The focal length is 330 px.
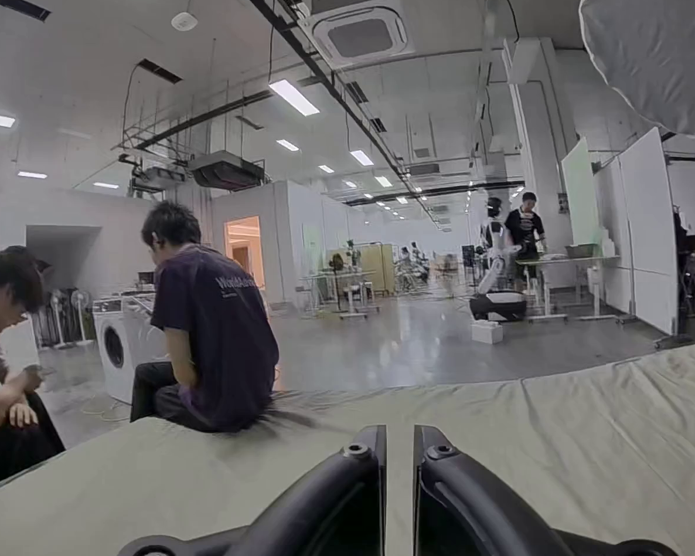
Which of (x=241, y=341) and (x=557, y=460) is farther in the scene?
(x=241, y=341)

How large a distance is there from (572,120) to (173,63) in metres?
7.259

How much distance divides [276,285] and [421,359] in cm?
498.2

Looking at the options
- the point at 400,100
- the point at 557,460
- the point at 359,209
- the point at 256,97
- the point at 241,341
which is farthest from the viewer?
the point at 359,209

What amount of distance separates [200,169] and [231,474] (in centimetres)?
704.3

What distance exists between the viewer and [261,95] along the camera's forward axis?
4628 millimetres

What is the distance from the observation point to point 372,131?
735.3cm

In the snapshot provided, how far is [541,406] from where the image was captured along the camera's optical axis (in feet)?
2.286

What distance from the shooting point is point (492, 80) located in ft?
18.597

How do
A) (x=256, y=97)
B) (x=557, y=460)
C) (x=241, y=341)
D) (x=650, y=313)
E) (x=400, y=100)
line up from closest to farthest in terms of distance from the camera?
(x=557, y=460) → (x=241, y=341) → (x=650, y=313) → (x=256, y=97) → (x=400, y=100)

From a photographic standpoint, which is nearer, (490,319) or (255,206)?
(490,319)

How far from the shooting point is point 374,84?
635.1 cm

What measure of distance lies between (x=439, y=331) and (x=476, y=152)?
16.094 ft

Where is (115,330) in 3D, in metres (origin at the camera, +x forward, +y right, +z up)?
(2.182, -1.794, -0.383)

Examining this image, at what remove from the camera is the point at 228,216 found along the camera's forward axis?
7.735m

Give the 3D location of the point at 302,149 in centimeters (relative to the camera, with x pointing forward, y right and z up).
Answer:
(782.5, -116.2, 312.2)

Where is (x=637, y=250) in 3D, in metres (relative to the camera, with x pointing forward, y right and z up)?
(2.390, 2.786, 0.291)

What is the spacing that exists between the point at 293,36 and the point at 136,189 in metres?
5.272

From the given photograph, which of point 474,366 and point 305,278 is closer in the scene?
point 474,366

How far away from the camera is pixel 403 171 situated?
24.485 ft

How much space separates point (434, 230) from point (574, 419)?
269.18 inches

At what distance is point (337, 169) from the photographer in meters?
7.918

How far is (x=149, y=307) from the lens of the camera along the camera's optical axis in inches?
92.04
